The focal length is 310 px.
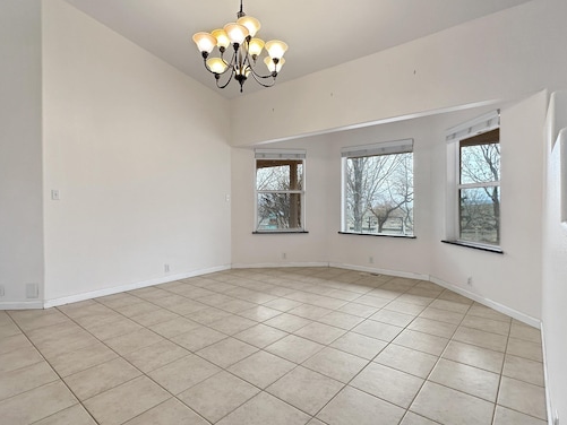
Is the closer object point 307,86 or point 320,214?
point 307,86

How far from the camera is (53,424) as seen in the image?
1.63 meters

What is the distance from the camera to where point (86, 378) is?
2.06m

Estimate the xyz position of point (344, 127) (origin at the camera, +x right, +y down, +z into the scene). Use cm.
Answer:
(80, -113, 401)

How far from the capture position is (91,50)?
366 cm

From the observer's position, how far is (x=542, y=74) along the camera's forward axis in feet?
8.50

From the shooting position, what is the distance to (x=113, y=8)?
346 centimetres

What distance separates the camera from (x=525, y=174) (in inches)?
114

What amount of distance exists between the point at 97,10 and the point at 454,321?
513 cm

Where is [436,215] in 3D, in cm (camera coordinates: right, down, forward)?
(216, 4, 431)

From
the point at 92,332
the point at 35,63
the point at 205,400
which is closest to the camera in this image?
the point at 205,400

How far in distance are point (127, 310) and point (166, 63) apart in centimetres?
344

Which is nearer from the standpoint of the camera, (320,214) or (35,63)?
(35,63)

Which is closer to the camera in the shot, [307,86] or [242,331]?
[242,331]

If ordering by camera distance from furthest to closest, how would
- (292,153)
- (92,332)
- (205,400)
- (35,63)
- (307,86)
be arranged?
(292,153), (307,86), (35,63), (92,332), (205,400)

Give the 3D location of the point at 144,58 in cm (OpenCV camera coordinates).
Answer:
(-192, -214, 421)

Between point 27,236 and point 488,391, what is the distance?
171 inches

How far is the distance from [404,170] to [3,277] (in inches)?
207

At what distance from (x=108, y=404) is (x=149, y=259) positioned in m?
2.71

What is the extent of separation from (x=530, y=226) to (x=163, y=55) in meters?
4.87

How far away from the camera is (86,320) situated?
3052mm

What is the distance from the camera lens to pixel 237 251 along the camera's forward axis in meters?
5.43

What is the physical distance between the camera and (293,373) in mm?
2099
